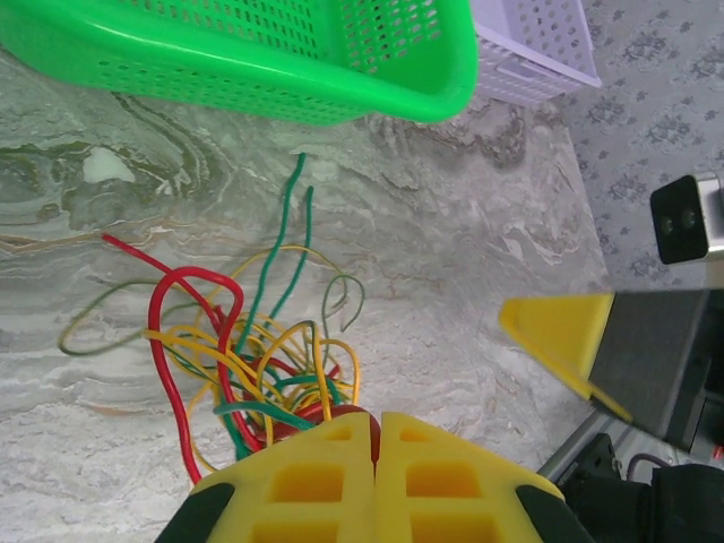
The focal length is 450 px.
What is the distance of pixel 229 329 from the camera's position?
8.29 inches

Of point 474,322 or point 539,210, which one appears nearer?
point 474,322

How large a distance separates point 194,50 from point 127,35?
20 millimetres

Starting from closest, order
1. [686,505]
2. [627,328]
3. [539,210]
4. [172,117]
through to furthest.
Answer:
1. [627,328]
2. [172,117]
3. [686,505]
4. [539,210]

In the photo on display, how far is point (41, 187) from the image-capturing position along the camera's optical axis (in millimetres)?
191

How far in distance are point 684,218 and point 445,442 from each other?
206mm

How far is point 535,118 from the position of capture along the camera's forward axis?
1.774 ft

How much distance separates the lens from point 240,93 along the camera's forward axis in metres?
0.21

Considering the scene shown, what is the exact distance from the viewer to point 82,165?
203mm

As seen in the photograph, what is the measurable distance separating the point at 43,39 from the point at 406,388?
269 millimetres

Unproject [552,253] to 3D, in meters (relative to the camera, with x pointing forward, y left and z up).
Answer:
(0.500, -0.209, 0.021)

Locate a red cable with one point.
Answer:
(361, 411)

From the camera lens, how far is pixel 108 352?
0.20 metres

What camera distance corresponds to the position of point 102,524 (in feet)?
0.60

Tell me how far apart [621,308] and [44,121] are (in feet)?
0.84

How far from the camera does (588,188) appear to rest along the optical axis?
0.66m

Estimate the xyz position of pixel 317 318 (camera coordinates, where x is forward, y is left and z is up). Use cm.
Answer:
(27.4, 3.1, -2.8)

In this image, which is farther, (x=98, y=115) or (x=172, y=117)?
(x=172, y=117)
